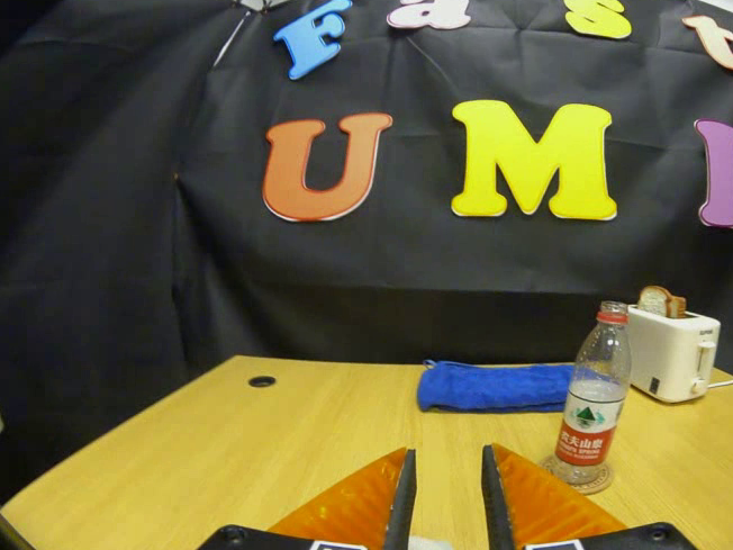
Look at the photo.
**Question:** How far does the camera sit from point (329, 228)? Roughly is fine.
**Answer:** 77 centimetres, roughly.

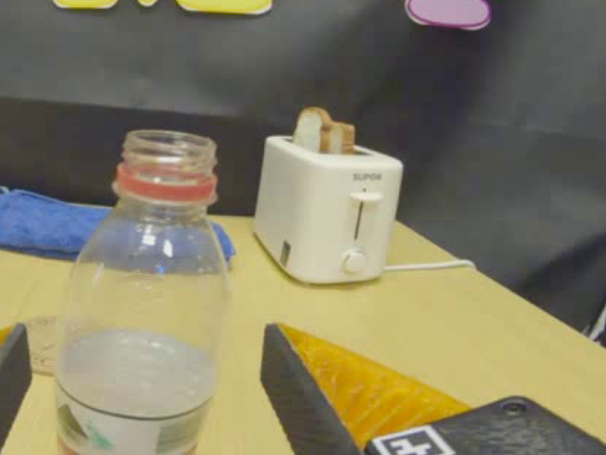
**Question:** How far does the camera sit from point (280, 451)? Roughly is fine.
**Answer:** 28 centimetres, roughly.

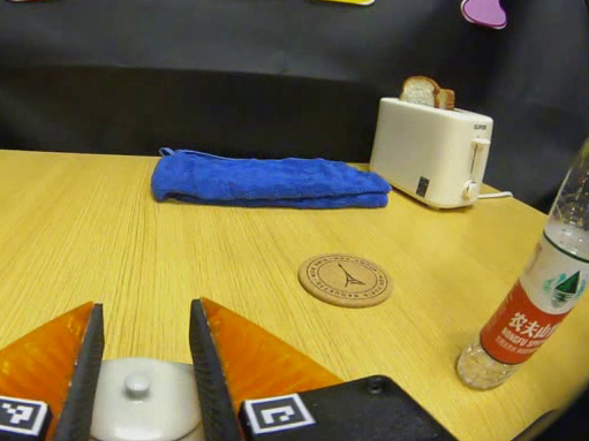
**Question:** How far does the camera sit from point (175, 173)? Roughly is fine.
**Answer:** 48 centimetres, roughly.

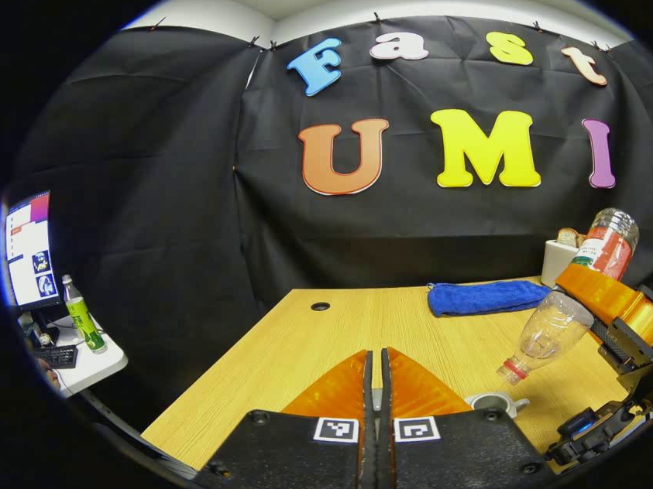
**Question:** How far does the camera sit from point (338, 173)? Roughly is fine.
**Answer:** 78 centimetres, roughly.

